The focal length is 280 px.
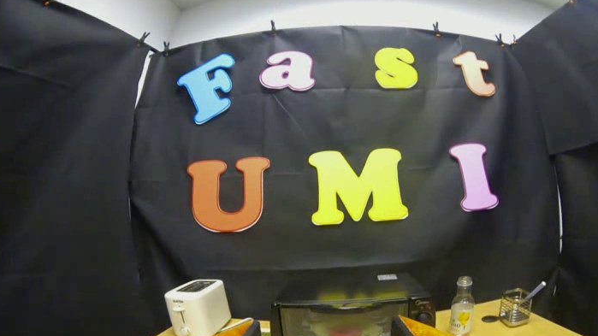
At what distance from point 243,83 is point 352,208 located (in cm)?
71.6

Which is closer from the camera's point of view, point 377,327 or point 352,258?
point 377,327

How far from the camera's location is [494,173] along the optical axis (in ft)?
2.930

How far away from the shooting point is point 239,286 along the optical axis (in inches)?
34.71

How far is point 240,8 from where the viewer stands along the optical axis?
1470mm

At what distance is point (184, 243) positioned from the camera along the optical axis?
36.59 inches

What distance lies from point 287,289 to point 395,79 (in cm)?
98.2

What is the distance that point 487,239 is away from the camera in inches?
32.80

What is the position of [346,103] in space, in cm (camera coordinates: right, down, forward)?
(18.0, -28.8, 103.0)

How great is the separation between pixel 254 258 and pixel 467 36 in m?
1.555

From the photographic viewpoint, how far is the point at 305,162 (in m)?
0.982

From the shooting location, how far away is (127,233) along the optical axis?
857 mm

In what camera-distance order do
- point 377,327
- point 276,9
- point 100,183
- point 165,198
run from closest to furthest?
point 377,327 < point 100,183 < point 165,198 < point 276,9

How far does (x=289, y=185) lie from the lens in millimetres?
965

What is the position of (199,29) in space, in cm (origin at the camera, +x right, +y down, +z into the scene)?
(-63.1, -99.6, 142.1)

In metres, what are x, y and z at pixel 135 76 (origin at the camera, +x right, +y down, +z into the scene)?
(-0.750, -0.500, 1.026)

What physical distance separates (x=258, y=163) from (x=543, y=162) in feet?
4.045

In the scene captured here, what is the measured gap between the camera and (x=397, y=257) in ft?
2.846

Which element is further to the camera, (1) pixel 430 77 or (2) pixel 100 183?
(1) pixel 430 77

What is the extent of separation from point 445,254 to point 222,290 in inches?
31.34

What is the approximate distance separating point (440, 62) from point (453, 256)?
952 millimetres

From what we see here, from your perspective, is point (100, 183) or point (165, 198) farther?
point (165, 198)

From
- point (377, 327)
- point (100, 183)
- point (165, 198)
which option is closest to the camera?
point (377, 327)
